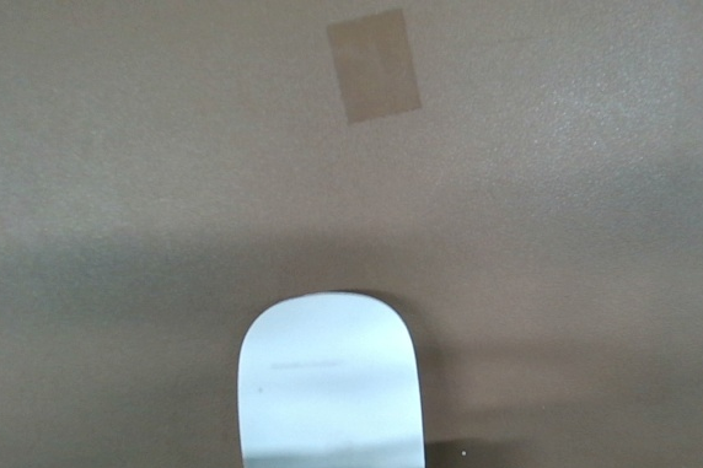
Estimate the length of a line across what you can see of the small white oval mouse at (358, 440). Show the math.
True size ≈ 6.2 cm
Edges: (243, 447), (423, 437)
Size in pixels = √((423 − 243)² + (447 − 437)²) = 180 px
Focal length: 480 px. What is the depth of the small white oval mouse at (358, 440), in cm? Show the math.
Distance = focal length × true size / size in pixels = 480 × 6.2 / 180 = 16.5 cm
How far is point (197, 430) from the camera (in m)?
0.168
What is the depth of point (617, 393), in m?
0.164
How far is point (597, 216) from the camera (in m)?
0.152
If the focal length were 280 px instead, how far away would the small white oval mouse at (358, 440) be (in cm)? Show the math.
Distance = focal length × true size / size in pixels = 280 × 6.2 / 180 = 9.6 cm
